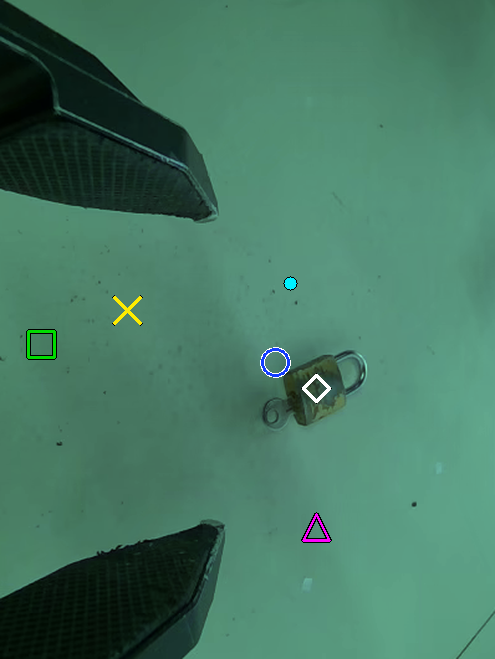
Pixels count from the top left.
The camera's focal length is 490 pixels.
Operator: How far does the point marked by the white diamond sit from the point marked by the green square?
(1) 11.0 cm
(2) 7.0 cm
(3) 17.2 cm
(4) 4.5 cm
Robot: 1
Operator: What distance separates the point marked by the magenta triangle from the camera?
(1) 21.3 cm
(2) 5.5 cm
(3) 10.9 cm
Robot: 1
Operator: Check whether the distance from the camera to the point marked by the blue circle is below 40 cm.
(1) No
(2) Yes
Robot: 2
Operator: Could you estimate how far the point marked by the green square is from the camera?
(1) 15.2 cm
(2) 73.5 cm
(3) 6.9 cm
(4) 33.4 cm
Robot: 1
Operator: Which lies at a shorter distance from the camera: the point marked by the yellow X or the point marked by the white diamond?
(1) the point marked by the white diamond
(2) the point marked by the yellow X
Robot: 2
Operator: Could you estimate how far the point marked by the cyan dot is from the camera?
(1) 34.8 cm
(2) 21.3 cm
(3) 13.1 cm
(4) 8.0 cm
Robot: 2
